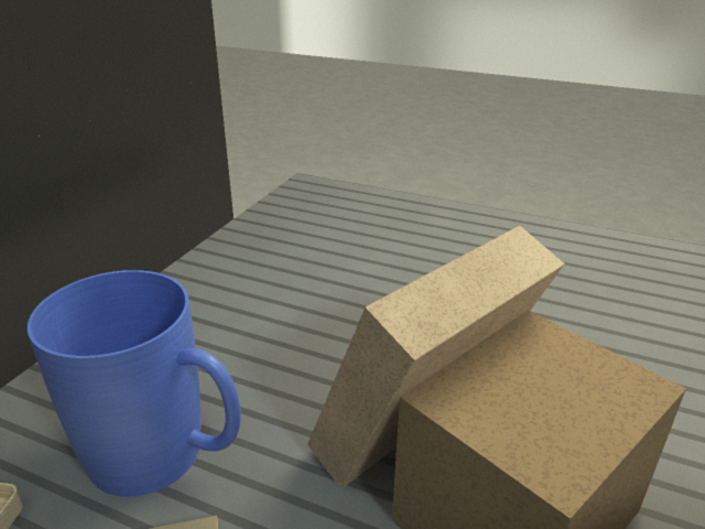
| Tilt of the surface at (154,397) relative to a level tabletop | 88 deg |
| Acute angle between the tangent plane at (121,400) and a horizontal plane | 89 deg |
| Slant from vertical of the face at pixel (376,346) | 0 deg |
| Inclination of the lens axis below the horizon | 31 deg |
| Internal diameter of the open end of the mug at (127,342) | 0.09 m |
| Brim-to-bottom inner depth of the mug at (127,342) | 0.12 m |
